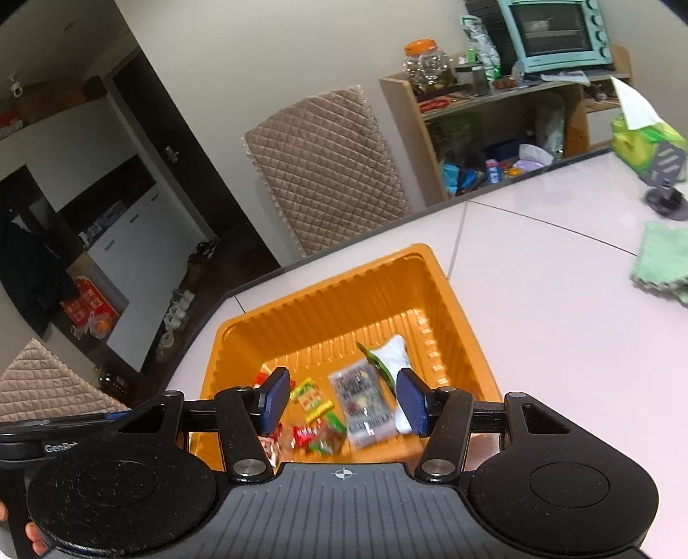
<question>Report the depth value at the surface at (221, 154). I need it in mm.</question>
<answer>1164 millimetres</answer>
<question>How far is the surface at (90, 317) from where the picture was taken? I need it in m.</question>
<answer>1.737 metres</answer>
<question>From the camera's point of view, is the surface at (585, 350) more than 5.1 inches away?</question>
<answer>Yes</answer>
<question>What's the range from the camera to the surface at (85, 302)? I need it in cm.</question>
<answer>173.7 centimetres</answer>
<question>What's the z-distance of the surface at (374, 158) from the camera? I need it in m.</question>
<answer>0.985 metres</answer>
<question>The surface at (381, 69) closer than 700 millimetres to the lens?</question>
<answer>No</answer>
